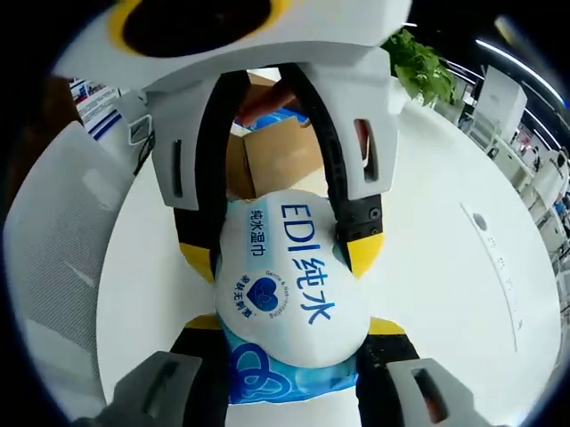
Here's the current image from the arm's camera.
depth check: the open brown shoe box located at (280, 146) beyond the pack located at (285, 285)? (yes/no)
=> Yes
Estimate, in the real 3D scene, the distance from the pack located at (285, 285) to the open brown shoe box located at (280, 146). Use a full sentence.
=> The distance from the pack located at (285, 285) to the open brown shoe box located at (280, 146) is 0.134m.
What's the camera depth reading for point (213, 304)? Tell me briefly.
=> The camera sees point (213, 304) at a depth of 0.144m.
